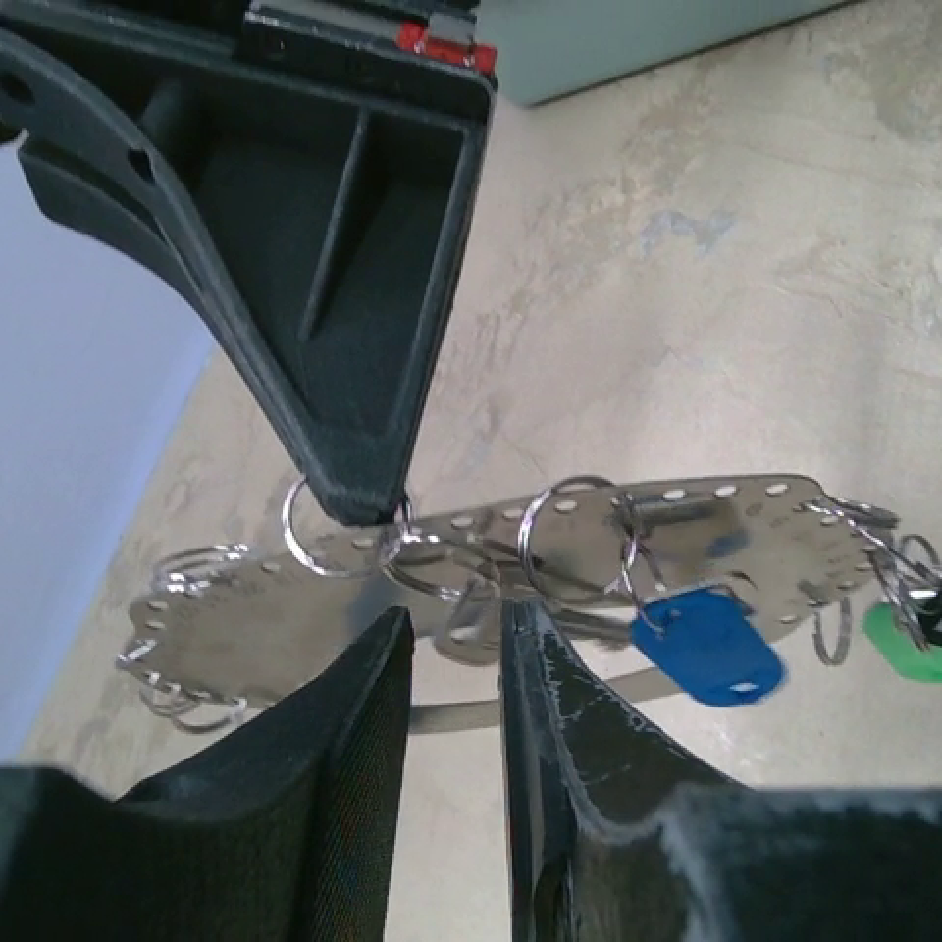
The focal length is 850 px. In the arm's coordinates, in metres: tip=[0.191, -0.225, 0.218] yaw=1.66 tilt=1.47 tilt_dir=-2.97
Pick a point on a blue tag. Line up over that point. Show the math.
Blue tag: at (709, 652)
Where the gripper would land: (835, 826)
Offset right in the image ≈ 0.022 m, after correcting for the viewing angle (in raw pixels, the point is left of the landing spot)
Offset up in the image ≈ 0.007 m
Image right, in the arm's axes = (cos(yaw), sin(yaw)) = (cos(1.66), sin(1.66)) = (-0.089, 0.996)
Image up, in the arm's axes = (-sin(yaw), cos(yaw)) = (-0.996, -0.089)
Move = offset right × image right + offset up × image up = 0.022 × (-0.089, 0.996) + 0.007 × (-0.996, -0.089) = (-0.009, 0.021) m
Target = tip + move = (0.191, -0.225) + (-0.009, 0.021) = (0.182, -0.204) m
Length of the move = √((-0.009)² + 0.021²) = 0.023 m
Already lined up (within 0.02 m)? 0.023 ≥ 0.02, so no
